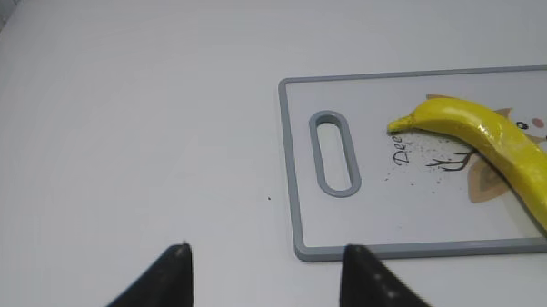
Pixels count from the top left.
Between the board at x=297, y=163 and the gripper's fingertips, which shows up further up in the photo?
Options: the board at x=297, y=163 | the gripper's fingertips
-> the board at x=297, y=163
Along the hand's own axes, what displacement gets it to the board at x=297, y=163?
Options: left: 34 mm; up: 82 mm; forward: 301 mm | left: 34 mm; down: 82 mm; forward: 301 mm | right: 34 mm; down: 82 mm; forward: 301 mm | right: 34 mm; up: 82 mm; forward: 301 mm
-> right: 34 mm; down: 82 mm; forward: 301 mm
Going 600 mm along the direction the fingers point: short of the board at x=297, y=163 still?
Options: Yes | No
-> No
